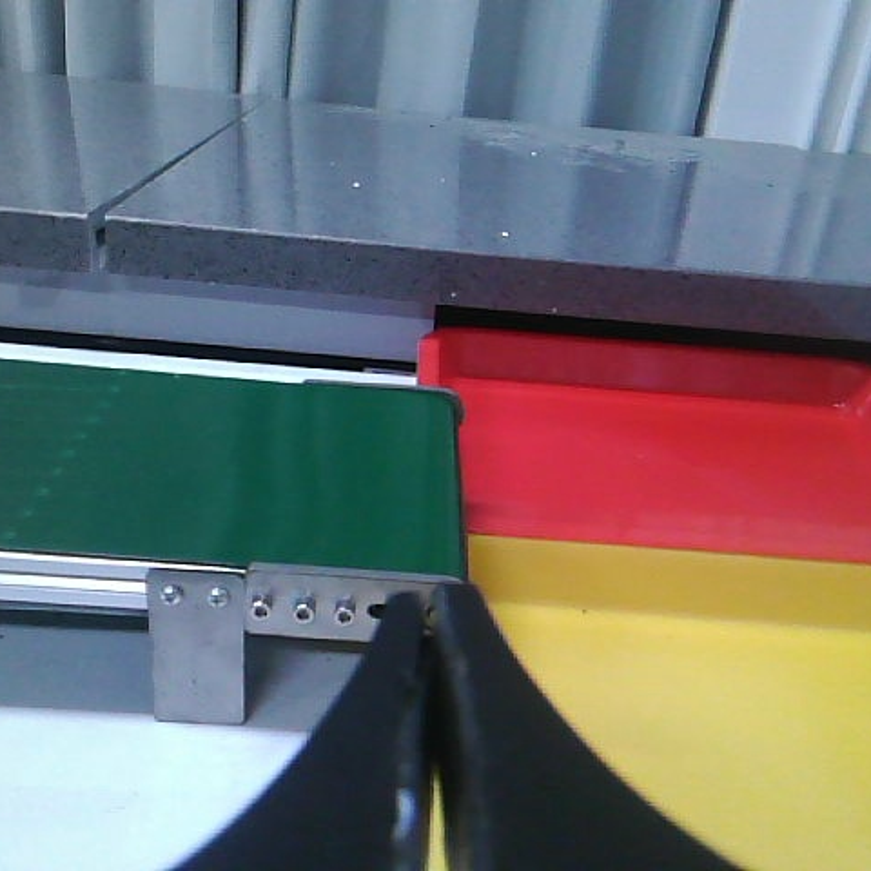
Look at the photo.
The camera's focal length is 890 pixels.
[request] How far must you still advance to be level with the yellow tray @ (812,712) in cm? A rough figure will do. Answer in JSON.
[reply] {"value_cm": 20}
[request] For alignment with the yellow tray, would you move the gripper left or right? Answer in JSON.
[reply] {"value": "right"}
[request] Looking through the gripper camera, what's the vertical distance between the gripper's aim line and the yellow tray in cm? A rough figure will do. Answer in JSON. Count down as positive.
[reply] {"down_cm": 17}
